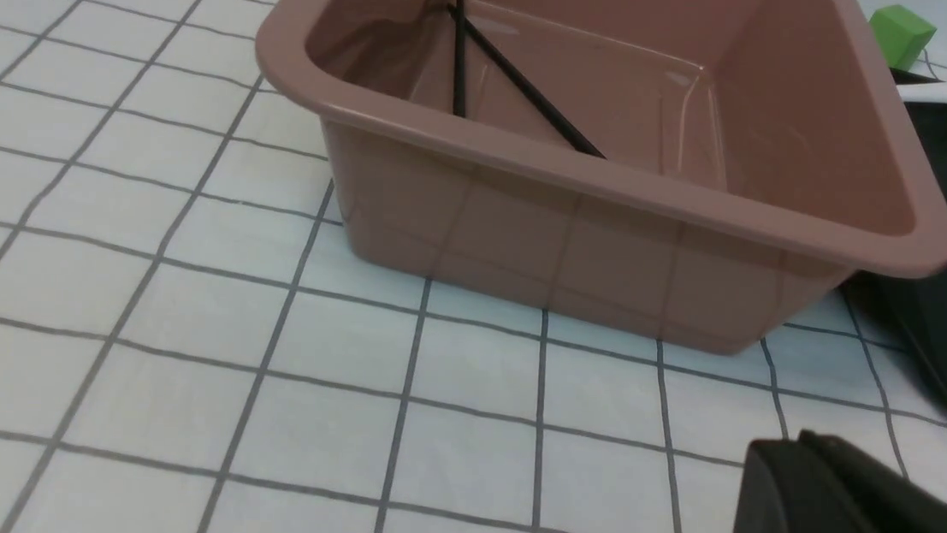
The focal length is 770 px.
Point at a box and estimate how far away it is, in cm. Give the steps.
Pixel: (629, 244)
Endpoints: (332, 170), (931, 170)
Apparent size = 931 - 332 = 599 px
True size ≈ 20.8 cm
Depth = focal length · true size / apparent size = 770 · 20.8 / 599 = 26.7 cm
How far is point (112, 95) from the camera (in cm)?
33.3
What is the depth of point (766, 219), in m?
0.23
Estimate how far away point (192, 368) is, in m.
0.25
